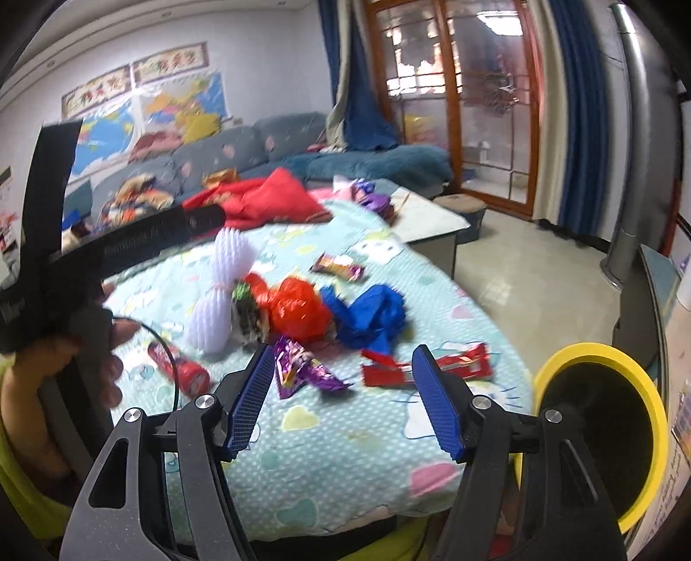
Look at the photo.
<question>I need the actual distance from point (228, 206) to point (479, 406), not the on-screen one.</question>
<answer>0.636 metres.</answer>
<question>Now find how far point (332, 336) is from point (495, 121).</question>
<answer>2.378 metres.</answer>
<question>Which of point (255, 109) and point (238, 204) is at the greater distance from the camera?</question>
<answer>Point (255, 109).</answer>
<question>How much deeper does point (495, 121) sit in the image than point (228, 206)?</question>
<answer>1.088 metres.</answer>
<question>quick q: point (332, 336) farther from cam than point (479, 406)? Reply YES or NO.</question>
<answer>YES.</answer>
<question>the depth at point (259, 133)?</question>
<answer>2.430 metres.</answer>
